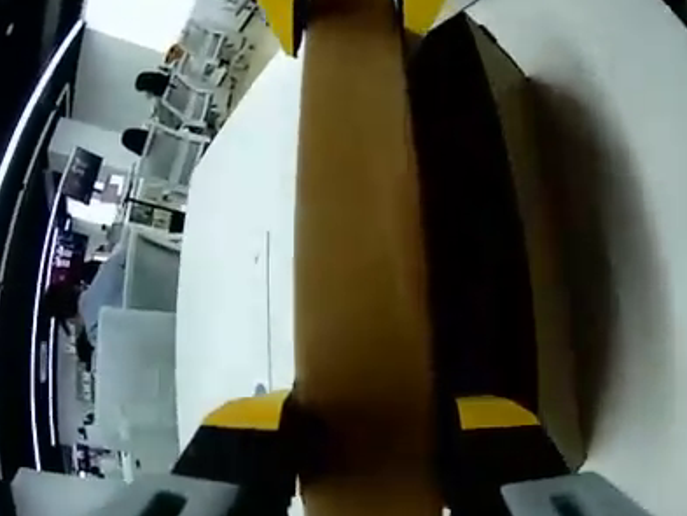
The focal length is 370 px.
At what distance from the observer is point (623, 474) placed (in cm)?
14.9

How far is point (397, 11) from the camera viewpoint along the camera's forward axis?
0.139 meters

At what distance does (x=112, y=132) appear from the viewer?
474.7 cm

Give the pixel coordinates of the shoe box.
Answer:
(502, 247)

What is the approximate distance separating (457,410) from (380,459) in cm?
2.6

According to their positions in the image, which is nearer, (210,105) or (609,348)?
(609,348)

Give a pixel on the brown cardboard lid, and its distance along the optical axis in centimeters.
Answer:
[362, 247], 11.2 centimeters

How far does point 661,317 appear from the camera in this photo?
154 mm

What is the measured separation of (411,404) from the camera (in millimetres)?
98

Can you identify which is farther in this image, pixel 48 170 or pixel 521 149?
pixel 48 170

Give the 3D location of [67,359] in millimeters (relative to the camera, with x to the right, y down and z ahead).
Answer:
(-3892, 1498, 3981)

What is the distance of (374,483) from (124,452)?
1.172m

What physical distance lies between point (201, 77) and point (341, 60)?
4.462 metres

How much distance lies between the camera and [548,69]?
233mm

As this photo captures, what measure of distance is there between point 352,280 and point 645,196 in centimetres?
19.9

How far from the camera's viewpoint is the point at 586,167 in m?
0.206

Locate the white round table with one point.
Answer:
[686,230]

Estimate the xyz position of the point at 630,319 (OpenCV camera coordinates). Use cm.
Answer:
(17.1, 4.1, 17.1)

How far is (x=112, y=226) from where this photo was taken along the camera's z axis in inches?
132.80

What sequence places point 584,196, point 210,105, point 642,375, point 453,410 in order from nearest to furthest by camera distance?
point 453,410 → point 642,375 → point 584,196 → point 210,105
